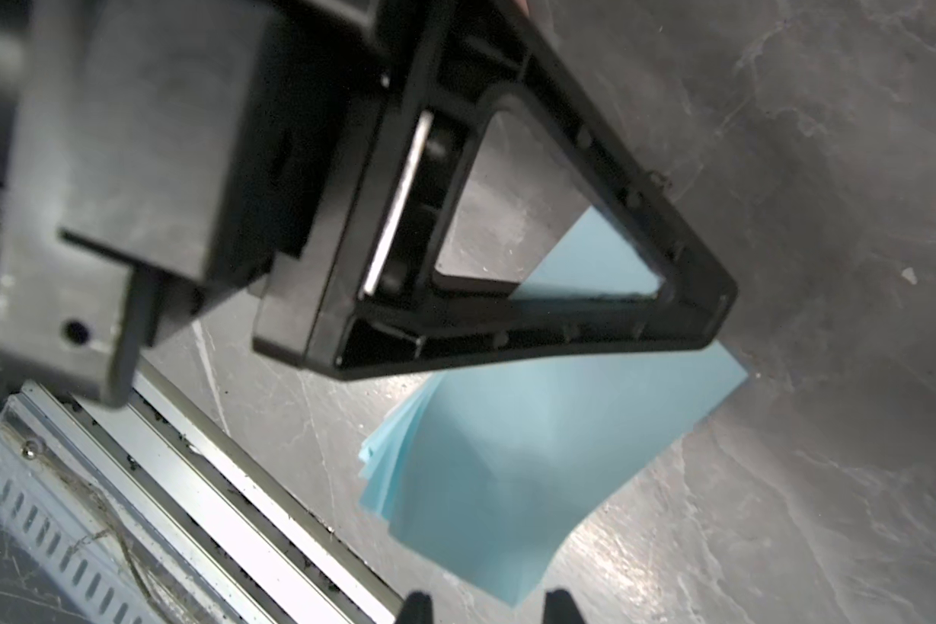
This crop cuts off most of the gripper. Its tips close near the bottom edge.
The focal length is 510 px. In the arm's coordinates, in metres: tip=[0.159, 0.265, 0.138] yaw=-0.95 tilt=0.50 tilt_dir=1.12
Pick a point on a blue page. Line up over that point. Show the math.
Blue page: pixel (598, 404)
Going straight down, the gripper lands at: (547, 449)
Error right in the image ≈ 0.023 m
Error up in the image ≈ 0.035 m
Image right, in the arm's axes = (cos(yaw), sin(yaw)) = (cos(-0.95), sin(-0.95)) = (0.582, -0.813)
Image up, in the arm's axes = (-sin(yaw), cos(yaw)) = (0.813, 0.582)
Move = error right * image right + error up * image up = 0.023 * (0.582, -0.813) + 0.035 * (0.813, 0.582) = (0.042, 0.002) m
New position = tip + move = (0.159, 0.265) + (0.042, 0.002) = (0.201, 0.267) m
Distance to move = sqrt(0.042^2 + 0.002^2) = 0.042 m
Already lined up (within 0.02 m)? 0.042 >= 0.02, so no
